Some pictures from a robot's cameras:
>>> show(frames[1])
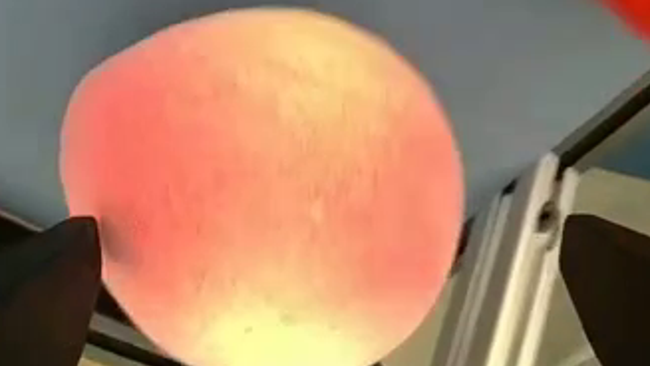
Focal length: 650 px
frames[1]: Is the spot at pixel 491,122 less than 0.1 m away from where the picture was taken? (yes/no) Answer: No
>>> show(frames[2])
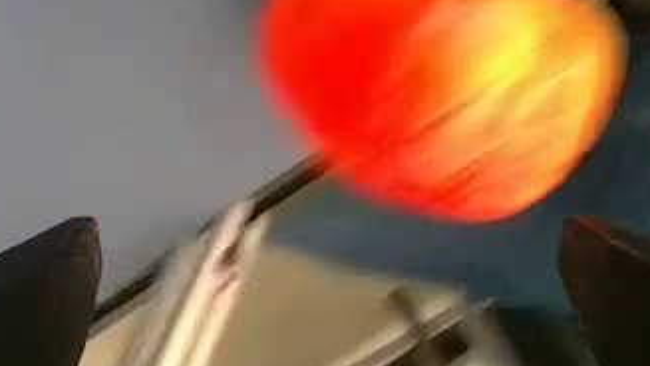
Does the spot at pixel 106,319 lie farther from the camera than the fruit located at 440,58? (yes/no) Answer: Yes
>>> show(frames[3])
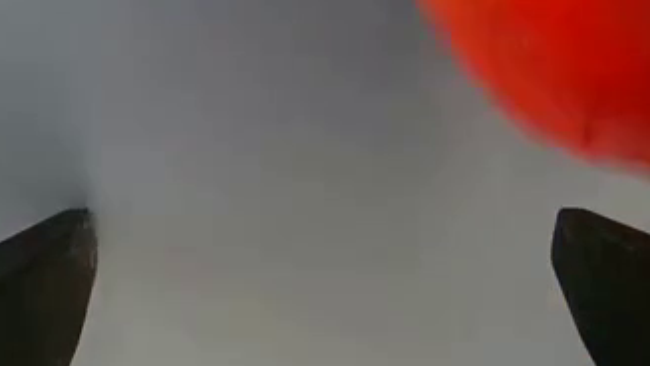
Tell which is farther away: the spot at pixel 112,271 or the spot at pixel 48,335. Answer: The spot at pixel 112,271
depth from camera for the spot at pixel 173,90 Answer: Around 0.107 m
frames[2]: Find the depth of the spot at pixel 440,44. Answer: Around 0.129 m
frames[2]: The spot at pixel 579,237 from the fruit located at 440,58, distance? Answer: Around 0.045 m
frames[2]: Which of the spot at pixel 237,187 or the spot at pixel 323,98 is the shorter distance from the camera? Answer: The spot at pixel 323,98
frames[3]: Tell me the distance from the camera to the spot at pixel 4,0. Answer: Around 0.089 m
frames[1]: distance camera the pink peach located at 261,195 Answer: Around 0.106 m
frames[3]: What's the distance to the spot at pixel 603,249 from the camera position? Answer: Around 0.098 m
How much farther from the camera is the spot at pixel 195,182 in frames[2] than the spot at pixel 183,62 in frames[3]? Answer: 0.090 m
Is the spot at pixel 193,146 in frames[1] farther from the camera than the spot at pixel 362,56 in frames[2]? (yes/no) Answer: No
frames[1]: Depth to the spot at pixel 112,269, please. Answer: Around 0.112 m
